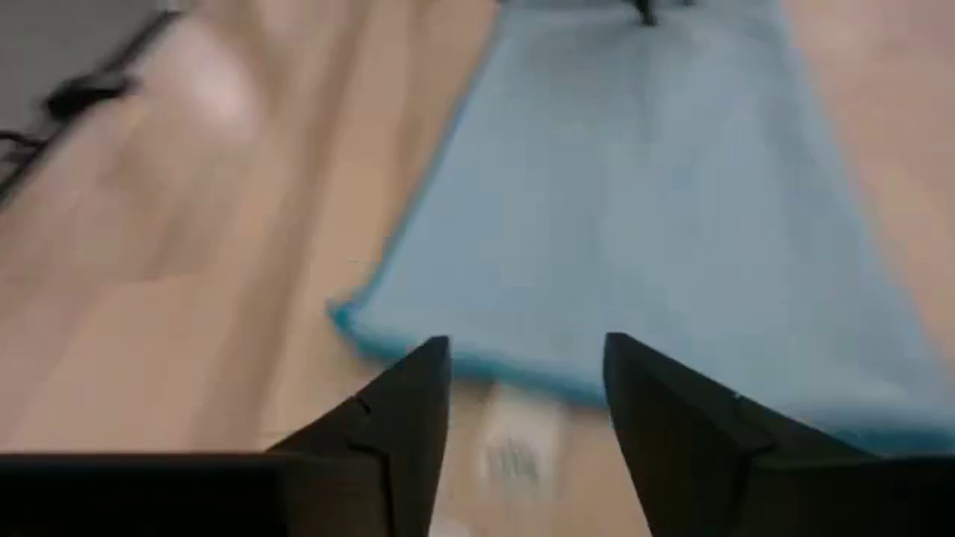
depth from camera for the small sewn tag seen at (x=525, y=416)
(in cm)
16.4 centimeters
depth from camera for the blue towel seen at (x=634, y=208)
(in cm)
22.6 centimeters
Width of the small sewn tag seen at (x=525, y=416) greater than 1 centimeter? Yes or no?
yes
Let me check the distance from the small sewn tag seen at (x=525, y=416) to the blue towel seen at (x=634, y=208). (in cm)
11.5 centimeters
